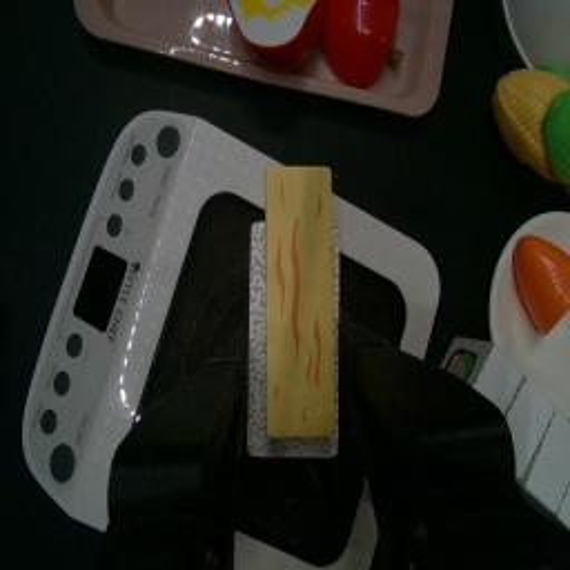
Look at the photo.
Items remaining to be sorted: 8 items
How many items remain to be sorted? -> 8 items
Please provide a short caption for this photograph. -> A robotic gripper is positioned around a streaked yellow strip above a toy cooking appliance, with play food nearby.
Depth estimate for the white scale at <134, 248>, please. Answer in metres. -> 0.163
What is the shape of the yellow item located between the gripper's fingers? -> A long rectangle
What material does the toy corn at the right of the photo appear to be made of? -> Plastic
